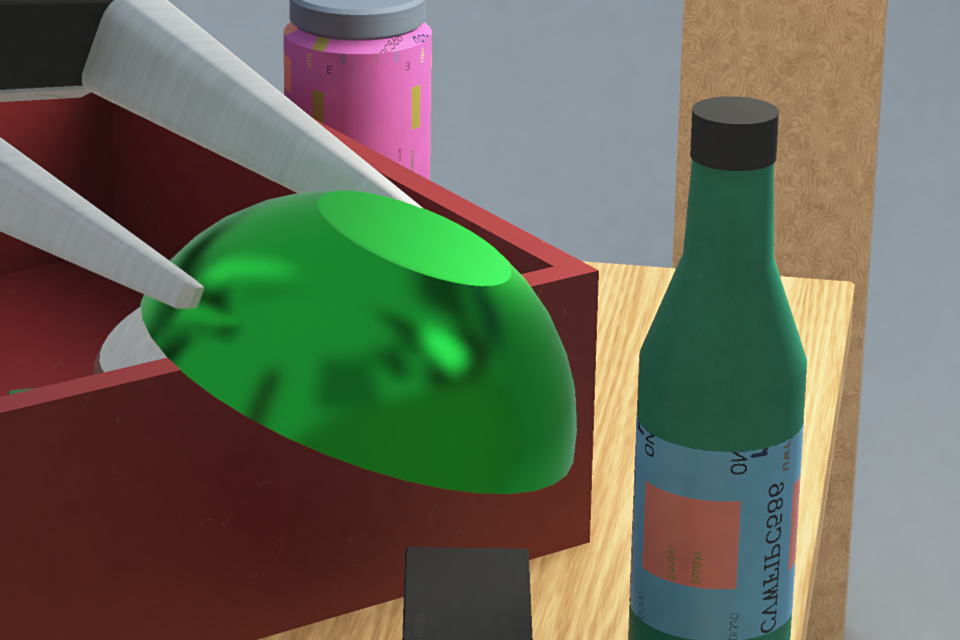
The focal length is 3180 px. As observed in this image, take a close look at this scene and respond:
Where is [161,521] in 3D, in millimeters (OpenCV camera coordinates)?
(-118, 75, 1177)

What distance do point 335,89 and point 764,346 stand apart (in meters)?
0.420

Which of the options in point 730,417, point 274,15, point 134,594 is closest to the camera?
point 730,417

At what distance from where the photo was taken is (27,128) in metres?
1.539

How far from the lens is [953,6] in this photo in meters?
4.556

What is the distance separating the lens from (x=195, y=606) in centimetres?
119.9

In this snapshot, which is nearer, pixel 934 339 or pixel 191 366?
pixel 191 366

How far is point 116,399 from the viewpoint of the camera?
1.148 meters

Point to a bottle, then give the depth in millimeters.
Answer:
(720, 405), 1107 millimeters

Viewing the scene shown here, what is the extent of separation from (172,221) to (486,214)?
0.266m

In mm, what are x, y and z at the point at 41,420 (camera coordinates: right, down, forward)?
(-156, 36, 1132)

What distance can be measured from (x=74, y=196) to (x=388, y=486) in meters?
0.685

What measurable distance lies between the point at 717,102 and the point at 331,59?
0.398m

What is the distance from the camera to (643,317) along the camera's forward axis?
1529 mm

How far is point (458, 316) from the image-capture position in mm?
554

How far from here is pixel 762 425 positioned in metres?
1.112

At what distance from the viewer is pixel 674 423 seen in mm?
1116

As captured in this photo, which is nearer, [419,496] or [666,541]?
[666,541]
